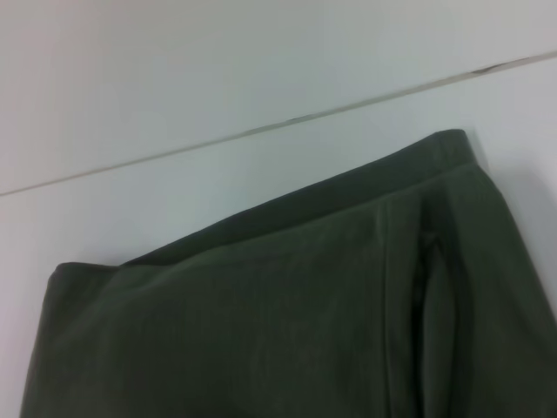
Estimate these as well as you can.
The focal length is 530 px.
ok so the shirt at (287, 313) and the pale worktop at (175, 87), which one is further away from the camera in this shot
the pale worktop
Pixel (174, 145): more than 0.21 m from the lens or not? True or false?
true
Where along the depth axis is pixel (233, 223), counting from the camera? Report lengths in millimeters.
308 mm
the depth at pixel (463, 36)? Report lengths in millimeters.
288 mm
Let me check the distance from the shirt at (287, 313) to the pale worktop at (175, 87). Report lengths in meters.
0.220 m
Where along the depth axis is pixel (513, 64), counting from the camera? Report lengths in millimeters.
265 mm
